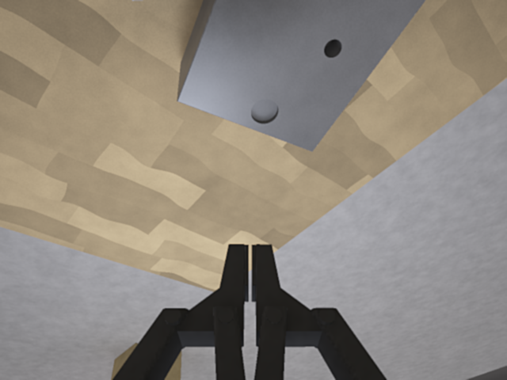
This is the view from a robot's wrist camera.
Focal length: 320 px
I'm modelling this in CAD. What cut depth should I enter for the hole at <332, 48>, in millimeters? 15 mm.
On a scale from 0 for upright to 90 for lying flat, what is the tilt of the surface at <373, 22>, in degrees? 90°.
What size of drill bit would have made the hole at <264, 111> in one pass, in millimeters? 15 mm.
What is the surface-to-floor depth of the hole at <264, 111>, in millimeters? 3 mm.
